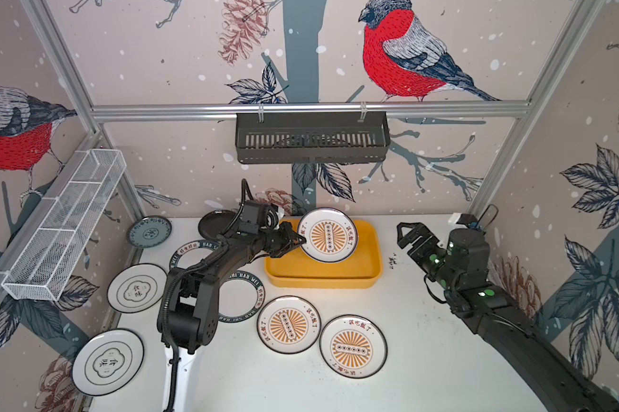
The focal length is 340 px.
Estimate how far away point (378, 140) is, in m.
0.947
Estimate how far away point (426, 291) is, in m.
0.706
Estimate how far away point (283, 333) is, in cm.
94.4
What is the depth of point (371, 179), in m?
1.159
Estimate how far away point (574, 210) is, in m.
0.797
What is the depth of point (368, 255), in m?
1.109
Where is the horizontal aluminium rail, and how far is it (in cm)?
(258, 108), 91.5 cm
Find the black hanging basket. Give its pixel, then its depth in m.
(276, 141), 1.071 m
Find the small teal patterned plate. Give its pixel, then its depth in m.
(151, 230), 1.203 m
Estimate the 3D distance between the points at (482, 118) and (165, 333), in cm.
100.5
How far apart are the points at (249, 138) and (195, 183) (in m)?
0.294
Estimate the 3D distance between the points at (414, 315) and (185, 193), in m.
0.835
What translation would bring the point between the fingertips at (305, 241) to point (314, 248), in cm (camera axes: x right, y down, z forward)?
2.7, 1.9, -0.1
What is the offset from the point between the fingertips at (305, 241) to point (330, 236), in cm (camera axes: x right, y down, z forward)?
7.5, -1.6, 1.6
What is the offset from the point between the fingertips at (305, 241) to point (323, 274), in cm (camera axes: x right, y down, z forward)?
5.0, 9.4, -0.9
